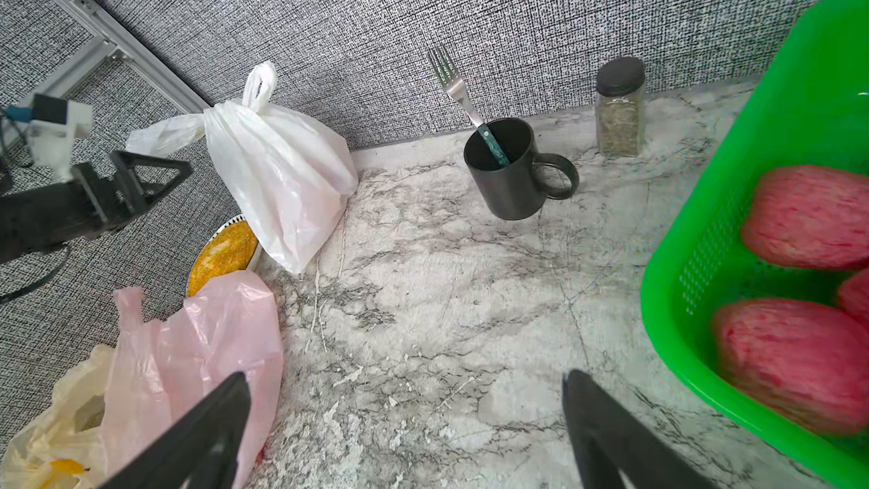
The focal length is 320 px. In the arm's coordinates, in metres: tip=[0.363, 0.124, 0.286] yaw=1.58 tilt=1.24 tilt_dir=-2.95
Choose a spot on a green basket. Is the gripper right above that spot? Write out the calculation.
Green basket: pixel (698, 272)
Going straight down, the gripper lands at: (556, 474)
Error right in the image ~ 0.150 m
Error up in the image ~ 0.112 m
Image right, in the arm's axes = (cos(yaw), sin(yaw)) = (cos(1.58), sin(1.58)) = (-0.009, 1.000)
Image up, in the arm's axes = (-sin(yaw), cos(yaw)) = (-1.000, -0.009)
Move = error right * image right + error up * image up = 0.150 * (-0.009, 1.000) + 0.112 * (-1.000, -0.009) = (-0.113, 0.149) m
Target = tip + move = (0.363, 0.124) + (-0.113, 0.149) = (0.250, 0.273) m
Length of the move = sqrt((-0.113)**2 + 0.149**2) = 0.187 m
Lined up (within 0.02 m)? 0.187 >= 0.02, so no
